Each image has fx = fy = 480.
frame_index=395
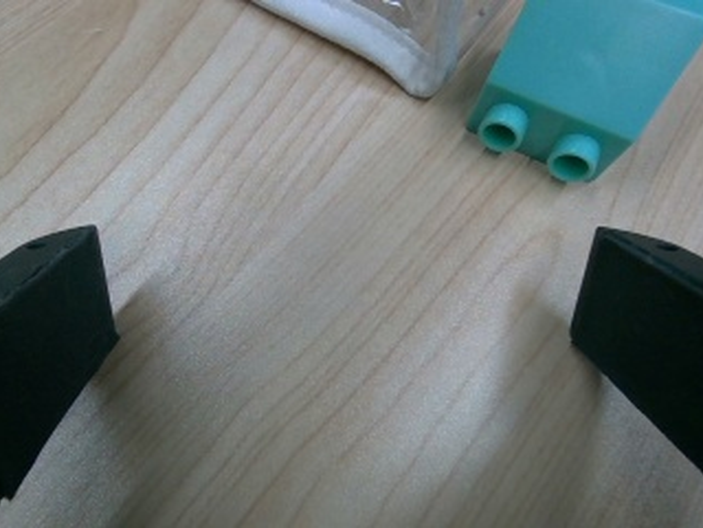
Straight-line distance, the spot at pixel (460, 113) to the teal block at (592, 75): three centimetres.
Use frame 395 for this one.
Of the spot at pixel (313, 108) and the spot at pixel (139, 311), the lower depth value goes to the spot at pixel (139, 311).
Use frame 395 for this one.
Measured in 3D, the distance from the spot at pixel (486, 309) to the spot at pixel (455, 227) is two centimetres.
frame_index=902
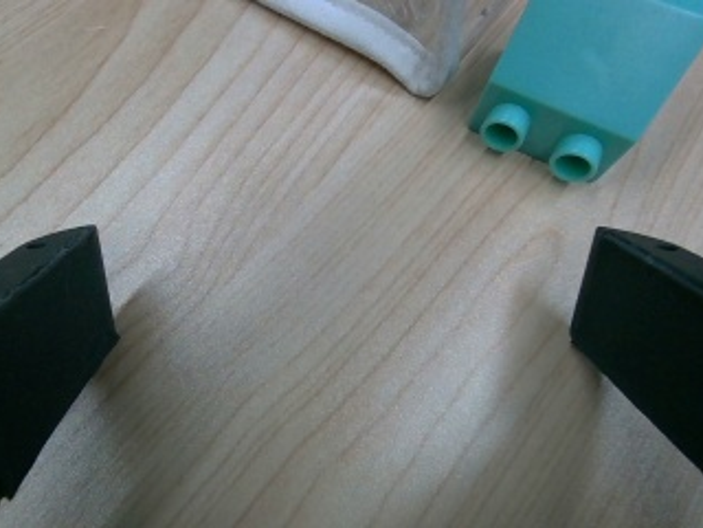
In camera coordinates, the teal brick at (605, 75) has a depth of ten centimetres.
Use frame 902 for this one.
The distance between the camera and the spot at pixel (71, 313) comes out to seven centimetres.
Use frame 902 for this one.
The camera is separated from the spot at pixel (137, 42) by twelve centimetres.
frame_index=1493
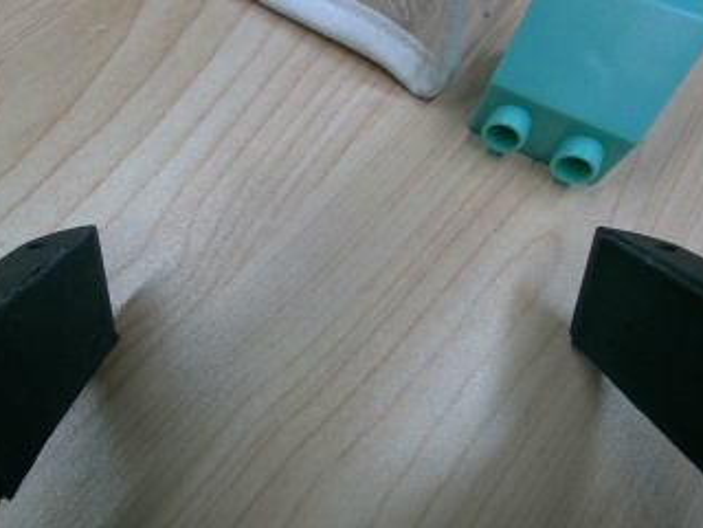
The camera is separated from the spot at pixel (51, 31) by twelve centimetres.
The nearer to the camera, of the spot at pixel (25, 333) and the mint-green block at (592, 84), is the spot at pixel (25, 333).
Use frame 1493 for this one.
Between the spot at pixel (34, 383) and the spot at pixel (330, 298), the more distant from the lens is the spot at pixel (330, 298).
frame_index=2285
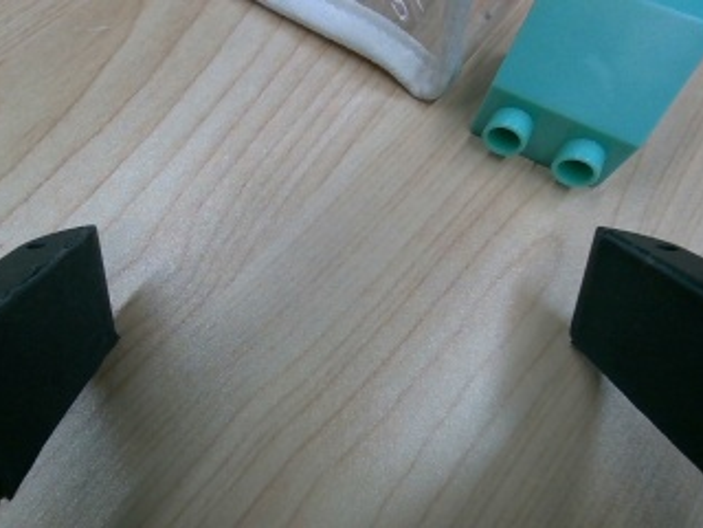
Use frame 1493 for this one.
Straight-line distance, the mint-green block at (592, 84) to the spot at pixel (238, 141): seven centimetres.
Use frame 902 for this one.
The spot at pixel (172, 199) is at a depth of ten centimetres.
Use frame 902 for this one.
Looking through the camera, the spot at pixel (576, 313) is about ten centimetres away.
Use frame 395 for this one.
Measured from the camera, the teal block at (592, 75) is ten centimetres away.
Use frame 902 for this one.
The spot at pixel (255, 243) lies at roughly ten centimetres from the camera.
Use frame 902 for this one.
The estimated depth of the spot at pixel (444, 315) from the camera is ten centimetres.
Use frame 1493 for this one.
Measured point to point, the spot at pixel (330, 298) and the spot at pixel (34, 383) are five centimetres apart.
